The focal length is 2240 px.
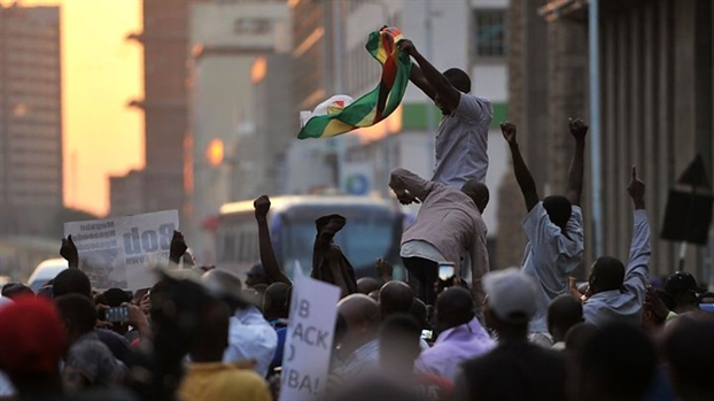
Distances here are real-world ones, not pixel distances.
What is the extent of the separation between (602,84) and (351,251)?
10.6 m

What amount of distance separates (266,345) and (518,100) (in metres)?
44.7

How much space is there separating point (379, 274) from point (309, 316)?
19.8 ft

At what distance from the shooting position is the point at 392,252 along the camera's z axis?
38531 mm

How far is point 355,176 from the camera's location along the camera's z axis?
2832 inches

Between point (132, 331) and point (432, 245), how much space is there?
1.79 m

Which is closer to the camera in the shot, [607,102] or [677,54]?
[677,54]

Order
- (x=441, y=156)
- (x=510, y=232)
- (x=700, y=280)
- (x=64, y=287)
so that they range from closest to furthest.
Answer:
(x=64, y=287), (x=441, y=156), (x=700, y=280), (x=510, y=232)

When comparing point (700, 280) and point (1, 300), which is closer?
point (1, 300)

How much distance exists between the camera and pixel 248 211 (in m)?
43.8

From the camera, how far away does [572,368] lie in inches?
319

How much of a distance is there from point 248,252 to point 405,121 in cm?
3425

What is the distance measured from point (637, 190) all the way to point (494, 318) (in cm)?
385

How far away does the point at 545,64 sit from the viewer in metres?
52.8

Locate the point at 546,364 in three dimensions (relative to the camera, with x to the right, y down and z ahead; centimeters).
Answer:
(70, 60, 825)

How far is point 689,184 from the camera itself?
2598cm

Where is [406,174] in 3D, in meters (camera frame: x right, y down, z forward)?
(0.29, -0.15, 13.14)

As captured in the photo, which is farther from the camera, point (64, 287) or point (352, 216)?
point (352, 216)

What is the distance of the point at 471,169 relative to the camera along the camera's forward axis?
13.4 metres

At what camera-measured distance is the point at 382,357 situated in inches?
368

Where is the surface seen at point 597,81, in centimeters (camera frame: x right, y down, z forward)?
(445, -221, 4153)

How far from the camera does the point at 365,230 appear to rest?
39.0 metres

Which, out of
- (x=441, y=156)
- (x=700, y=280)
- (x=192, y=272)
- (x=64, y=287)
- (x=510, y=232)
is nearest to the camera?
(x=192, y=272)
